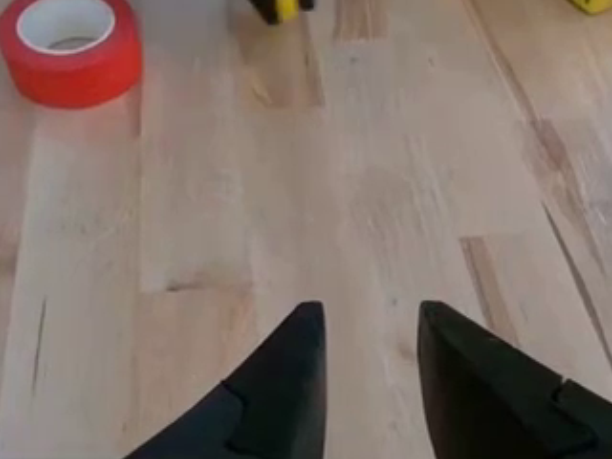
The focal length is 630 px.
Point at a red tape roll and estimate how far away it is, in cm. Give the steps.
Location: (67, 25)
Edges: (8, 66), (135, 24)
Size in pixels = sqrt((135 - 8)^2 + (66 - 24)^2) = 134 px
Real size: about 5.8 cm
Depth = focal length * real size / size in pixels = 630 * 5.8 / 134 = 27.3 cm
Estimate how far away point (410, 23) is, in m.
0.34
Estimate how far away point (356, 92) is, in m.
0.31
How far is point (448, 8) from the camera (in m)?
0.35
